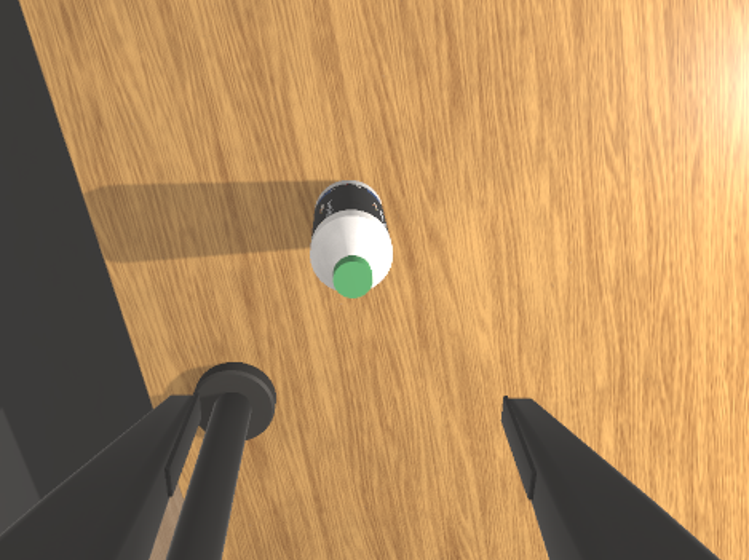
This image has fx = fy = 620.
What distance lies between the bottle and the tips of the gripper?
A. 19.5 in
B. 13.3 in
B

